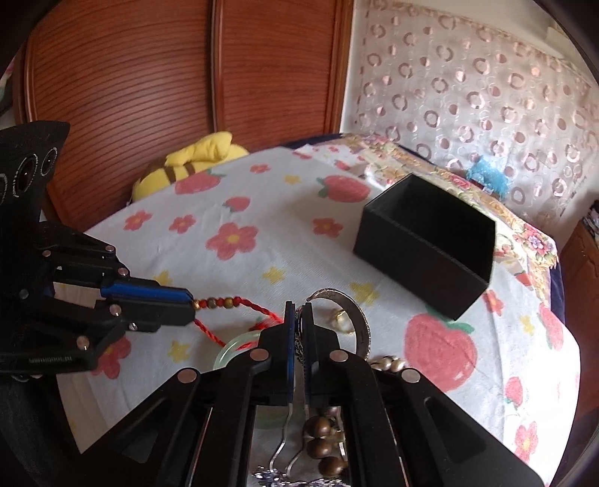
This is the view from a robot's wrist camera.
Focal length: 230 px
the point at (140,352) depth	14.1cm.
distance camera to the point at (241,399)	5.5cm.
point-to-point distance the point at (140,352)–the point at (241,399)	14.6cm.
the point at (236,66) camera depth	64.6cm.
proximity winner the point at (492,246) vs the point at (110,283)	The point at (110,283).
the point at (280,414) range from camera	12.3cm.
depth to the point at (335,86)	105.6cm.
